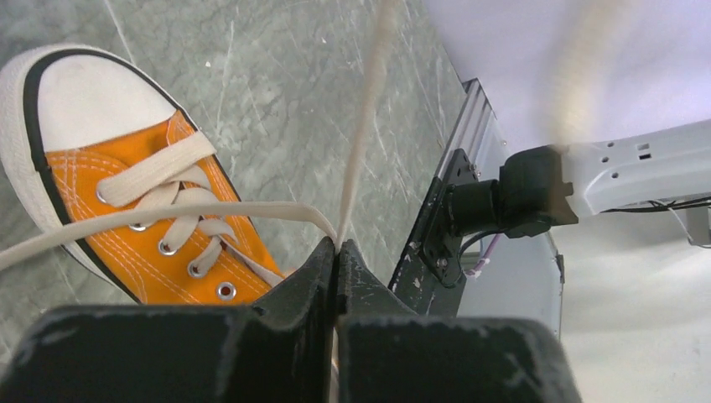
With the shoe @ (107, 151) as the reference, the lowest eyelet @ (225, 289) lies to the right in the picture.
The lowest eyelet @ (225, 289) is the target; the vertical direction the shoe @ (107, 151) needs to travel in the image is down.
